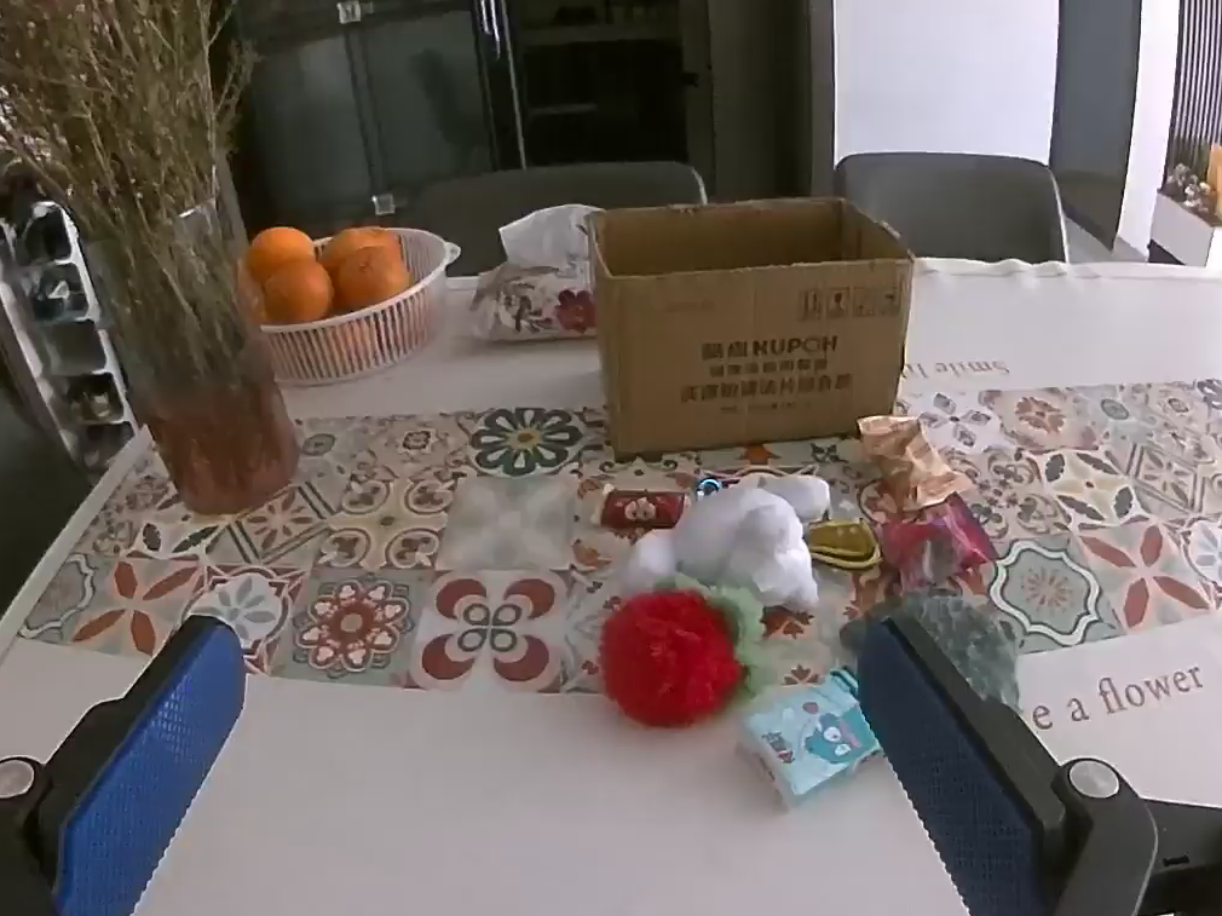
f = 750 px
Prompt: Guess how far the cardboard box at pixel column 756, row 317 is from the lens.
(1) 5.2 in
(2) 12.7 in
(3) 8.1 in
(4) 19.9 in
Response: 4

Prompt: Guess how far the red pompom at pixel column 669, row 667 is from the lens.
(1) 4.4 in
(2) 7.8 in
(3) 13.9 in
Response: 3

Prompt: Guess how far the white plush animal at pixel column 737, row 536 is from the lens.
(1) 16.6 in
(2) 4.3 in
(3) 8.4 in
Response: 1

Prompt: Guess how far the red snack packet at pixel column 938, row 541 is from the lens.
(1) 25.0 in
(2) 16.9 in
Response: 2

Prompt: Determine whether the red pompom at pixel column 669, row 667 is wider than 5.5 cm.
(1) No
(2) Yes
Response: 2

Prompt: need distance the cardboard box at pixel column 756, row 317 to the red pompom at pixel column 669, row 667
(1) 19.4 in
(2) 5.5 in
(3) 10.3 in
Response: 3

